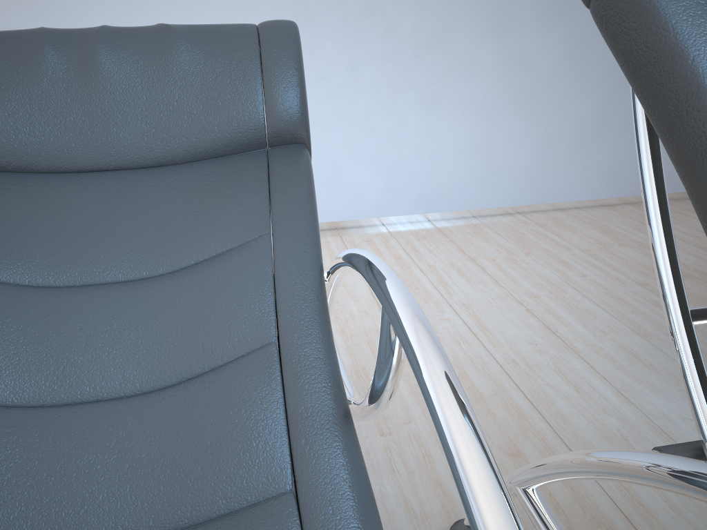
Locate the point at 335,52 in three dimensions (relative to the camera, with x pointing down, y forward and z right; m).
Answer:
(-1.00, 2.88, -0.08)

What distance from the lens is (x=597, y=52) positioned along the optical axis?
3107 mm

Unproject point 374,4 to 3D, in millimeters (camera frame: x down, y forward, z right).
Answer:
(-1209, 2840, 98)

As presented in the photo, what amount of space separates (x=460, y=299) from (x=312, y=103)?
50.2 inches

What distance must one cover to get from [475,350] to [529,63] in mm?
1808

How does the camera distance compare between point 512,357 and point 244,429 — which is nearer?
point 244,429

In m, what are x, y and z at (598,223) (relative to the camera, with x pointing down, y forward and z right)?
(-0.21, 3.10, 1.24)

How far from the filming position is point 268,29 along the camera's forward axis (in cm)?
117

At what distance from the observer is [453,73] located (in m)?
3.01

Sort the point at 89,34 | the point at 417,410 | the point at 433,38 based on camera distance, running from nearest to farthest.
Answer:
1. the point at 89,34
2. the point at 417,410
3. the point at 433,38

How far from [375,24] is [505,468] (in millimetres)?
2196

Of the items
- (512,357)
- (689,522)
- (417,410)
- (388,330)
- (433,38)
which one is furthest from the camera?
(433,38)

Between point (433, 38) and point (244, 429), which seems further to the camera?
point (433, 38)

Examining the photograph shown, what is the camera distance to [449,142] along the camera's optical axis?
10.3 feet

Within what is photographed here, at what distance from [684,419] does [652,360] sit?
0.30 m

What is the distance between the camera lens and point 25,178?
1.07 meters

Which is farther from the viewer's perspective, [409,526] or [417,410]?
[417,410]

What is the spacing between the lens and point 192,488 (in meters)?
0.74

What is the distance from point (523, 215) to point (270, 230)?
2536 millimetres

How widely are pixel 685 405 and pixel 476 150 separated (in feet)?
6.14

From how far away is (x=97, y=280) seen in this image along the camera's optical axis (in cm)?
95

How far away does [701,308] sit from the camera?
24.3 inches

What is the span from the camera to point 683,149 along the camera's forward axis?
1.80 feet
